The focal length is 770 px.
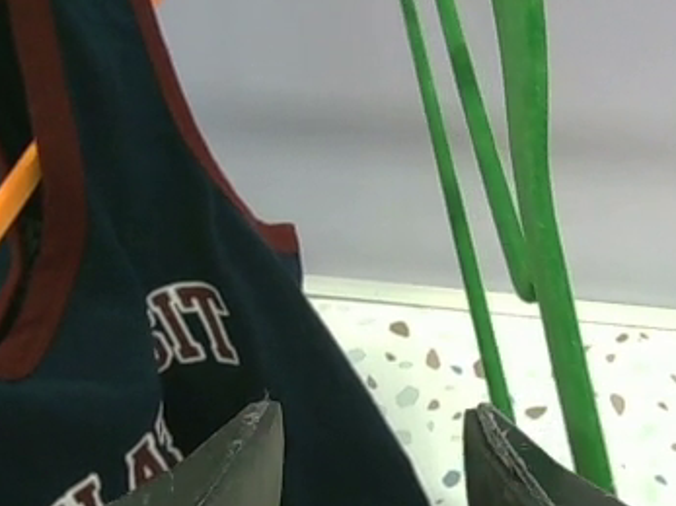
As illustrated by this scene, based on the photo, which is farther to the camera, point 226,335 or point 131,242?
point 226,335

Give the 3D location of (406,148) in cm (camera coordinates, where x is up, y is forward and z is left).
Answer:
(7.7, 58.2, -5.1)

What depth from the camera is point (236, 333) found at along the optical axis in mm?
436

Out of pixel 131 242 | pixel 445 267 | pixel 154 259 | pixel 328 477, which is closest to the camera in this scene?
pixel 131 242

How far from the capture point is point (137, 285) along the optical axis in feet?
1.13

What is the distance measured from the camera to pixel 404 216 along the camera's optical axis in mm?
642

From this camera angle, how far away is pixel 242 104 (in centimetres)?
57.5

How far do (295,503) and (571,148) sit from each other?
31.5 cm

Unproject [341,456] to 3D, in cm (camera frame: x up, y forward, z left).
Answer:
(-13.5, 49.9, -0.3)

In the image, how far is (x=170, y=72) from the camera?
361 millimetres

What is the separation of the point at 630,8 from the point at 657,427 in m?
0.32

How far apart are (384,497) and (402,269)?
23.9 cm

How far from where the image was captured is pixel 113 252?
1.095ft

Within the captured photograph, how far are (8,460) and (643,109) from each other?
0.44 meters

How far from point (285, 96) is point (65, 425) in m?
0.32

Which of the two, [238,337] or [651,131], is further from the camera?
[651,131]

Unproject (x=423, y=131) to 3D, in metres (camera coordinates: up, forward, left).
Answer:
(0.088, 0.566, -0.063)

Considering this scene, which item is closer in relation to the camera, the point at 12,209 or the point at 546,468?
the point at 546,468

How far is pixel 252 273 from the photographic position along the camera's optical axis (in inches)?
16.72

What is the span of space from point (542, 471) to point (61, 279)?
0.852 ft

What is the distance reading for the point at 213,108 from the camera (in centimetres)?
58.2

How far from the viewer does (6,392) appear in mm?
277

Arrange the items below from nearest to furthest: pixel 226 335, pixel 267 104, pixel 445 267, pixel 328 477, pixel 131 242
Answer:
1. pixel 131 242
2. pixel 226 335
3. pixel 328 477
4. pixel 267 104
5. pixel 445 267
